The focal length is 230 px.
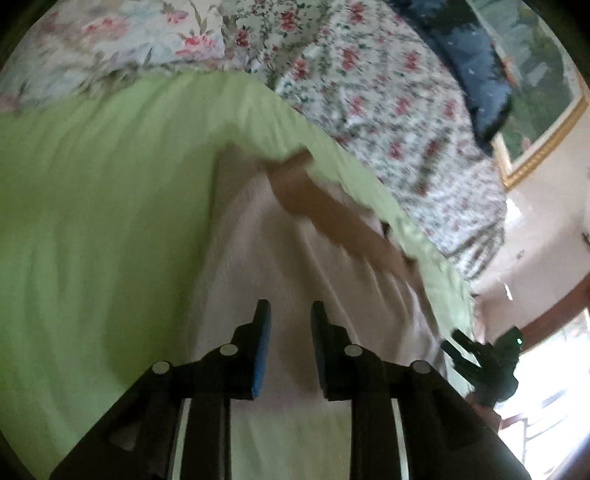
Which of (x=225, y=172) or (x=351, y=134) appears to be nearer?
(x=225, y=172)

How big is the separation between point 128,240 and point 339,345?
168 mm

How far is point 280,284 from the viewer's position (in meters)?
0.206

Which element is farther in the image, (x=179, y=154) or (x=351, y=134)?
(x=351, y=134)

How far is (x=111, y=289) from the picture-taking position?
12.4cm

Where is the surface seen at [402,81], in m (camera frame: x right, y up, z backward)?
(0.238, 0.346, -0.339)

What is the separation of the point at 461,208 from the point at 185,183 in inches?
32.64

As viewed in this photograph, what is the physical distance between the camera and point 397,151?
49.0 cm

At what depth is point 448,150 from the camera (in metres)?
0.457

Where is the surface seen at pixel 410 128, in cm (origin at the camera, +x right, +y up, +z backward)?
(28.5, 27.8, -43.0)

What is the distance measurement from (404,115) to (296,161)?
0.338m

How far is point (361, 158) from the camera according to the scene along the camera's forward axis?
520 mm

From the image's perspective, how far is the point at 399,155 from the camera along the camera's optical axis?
1.634 feet

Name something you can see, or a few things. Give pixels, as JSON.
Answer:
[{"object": "light green bed sheet", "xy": [92, 222]}]

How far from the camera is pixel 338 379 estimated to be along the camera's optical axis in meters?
0.068

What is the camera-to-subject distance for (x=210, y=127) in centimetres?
25.9

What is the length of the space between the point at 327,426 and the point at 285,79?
0.573 m

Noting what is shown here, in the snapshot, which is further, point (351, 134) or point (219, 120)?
point (351, 134)
